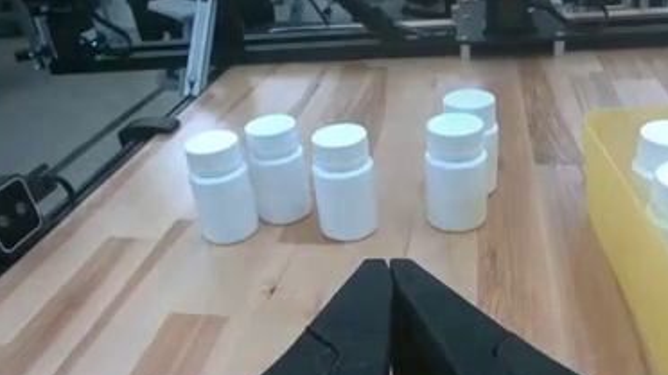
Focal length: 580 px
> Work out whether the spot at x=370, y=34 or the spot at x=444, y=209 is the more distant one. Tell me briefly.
The spot at x=370, y=34 lies farther out.
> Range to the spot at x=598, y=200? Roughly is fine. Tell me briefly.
35 centimeters or so.
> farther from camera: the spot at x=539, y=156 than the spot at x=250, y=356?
Yes
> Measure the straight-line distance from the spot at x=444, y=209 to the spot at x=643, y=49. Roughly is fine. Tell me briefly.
About 44 centimeters, straight-line.
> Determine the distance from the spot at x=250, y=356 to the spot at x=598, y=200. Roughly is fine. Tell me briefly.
Best guess: 23 centimeters.
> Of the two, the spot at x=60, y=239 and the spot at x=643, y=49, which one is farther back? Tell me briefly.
The spot at x=643, y=49 is the more distant one.
